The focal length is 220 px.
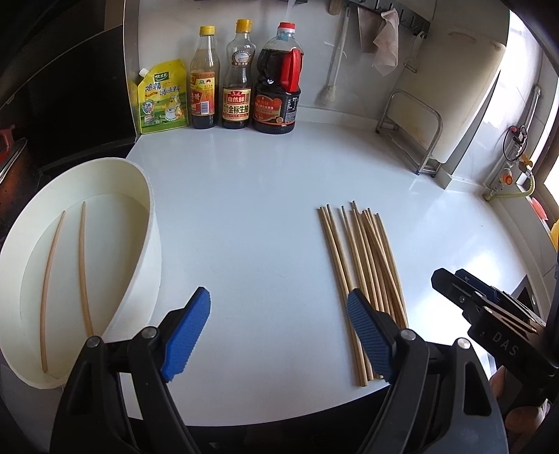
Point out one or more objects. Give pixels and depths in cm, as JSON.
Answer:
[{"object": "white bowl", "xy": [154, 244], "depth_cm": 16.1}, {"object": "yellow pouch", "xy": [161, 98], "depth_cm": 37.1}]

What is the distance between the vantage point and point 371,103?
1.618ft

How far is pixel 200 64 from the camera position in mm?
311

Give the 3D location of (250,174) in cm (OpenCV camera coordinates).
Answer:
(-4.6, -9.9, 33.9)

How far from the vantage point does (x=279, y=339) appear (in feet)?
0.620

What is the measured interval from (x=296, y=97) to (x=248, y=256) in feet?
1.161

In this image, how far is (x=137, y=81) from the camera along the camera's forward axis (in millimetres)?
316

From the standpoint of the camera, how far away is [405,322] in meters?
0.198

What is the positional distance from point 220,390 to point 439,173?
0.633 metres

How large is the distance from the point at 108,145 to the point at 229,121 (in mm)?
313

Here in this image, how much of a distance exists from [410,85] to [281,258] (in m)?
0.574

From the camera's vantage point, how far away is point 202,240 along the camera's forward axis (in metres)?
0.248

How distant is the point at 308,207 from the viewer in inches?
12.04

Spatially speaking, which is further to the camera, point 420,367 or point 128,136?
point 128,136

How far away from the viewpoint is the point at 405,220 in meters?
0.323

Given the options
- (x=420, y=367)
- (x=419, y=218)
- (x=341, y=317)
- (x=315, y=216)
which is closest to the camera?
(x=420, y=367)

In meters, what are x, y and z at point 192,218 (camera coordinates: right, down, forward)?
(-0.114, -0.021, 0.267)

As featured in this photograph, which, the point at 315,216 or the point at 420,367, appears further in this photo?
the point at 315,216
